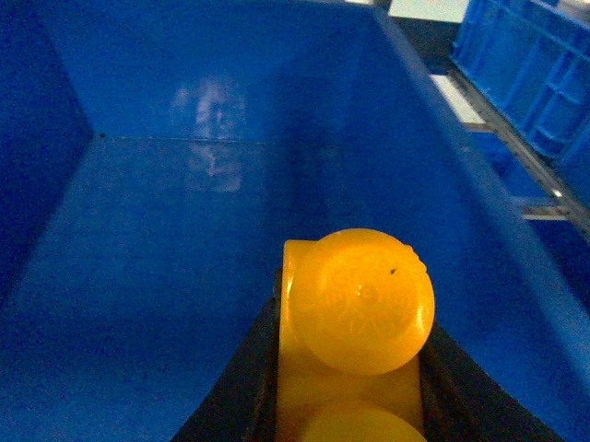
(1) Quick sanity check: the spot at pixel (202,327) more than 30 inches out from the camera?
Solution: no
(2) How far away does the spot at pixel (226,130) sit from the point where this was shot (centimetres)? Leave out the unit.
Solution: 46.2
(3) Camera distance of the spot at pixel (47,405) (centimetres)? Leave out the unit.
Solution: 25.6
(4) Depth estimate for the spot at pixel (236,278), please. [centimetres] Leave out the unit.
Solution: 34.4
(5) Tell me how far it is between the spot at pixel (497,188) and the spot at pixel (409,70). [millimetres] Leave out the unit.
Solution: 137
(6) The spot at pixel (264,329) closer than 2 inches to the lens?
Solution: no
